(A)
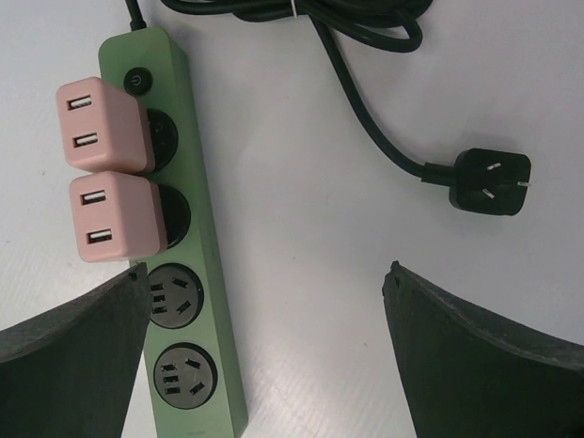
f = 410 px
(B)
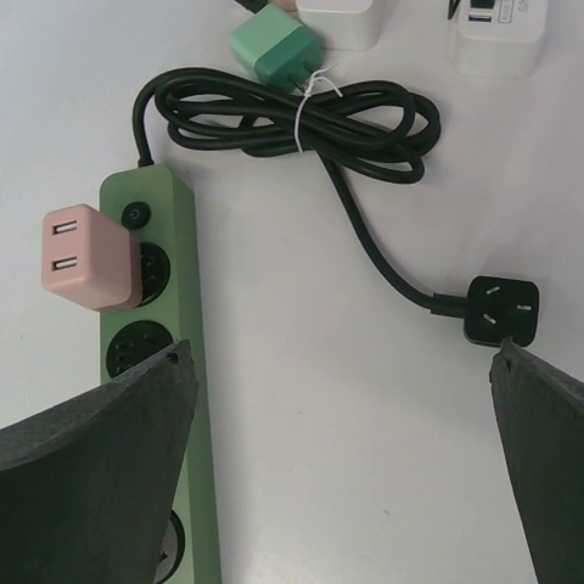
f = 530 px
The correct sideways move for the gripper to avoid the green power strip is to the right.
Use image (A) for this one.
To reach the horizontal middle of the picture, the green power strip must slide right.
